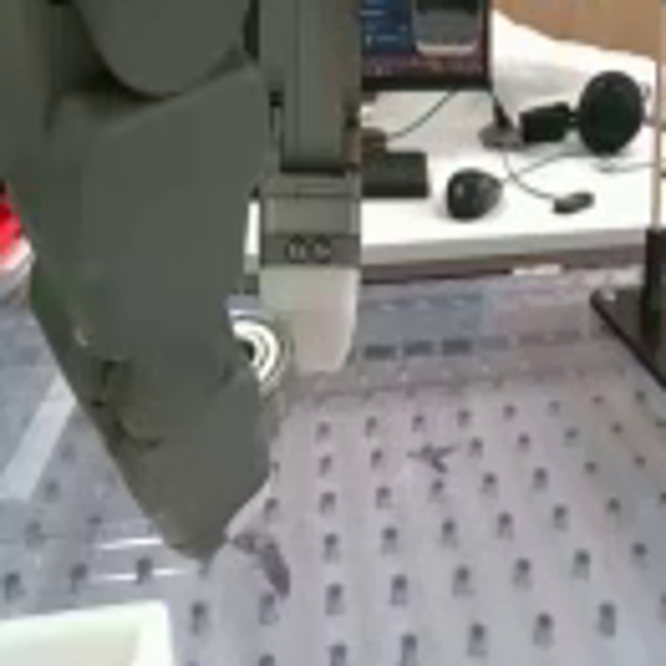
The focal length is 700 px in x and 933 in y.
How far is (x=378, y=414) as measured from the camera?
14.26 inches

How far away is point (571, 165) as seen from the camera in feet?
3.320

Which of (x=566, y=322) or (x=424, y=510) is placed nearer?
(x=424, y=510)

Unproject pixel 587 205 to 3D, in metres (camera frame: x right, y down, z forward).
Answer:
(0.321, -0.121, 0.845)

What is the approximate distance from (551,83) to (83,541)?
3.383 ft

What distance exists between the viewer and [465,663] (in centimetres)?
23.5

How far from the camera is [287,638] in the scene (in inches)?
9.84

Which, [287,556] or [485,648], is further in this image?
[287,556]

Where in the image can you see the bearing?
[261,353]

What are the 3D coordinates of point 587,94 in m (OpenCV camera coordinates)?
(0.403, -0.286, 1.052)

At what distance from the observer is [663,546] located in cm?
27.1

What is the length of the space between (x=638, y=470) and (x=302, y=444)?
0.158m

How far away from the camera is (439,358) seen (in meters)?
0.409

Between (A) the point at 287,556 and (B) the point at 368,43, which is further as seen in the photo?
(B) the point at 368,43

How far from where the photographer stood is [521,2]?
2404mm

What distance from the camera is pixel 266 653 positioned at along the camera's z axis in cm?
24.5

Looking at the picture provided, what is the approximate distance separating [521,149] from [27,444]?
0.907 metres

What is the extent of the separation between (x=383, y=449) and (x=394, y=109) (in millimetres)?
1035
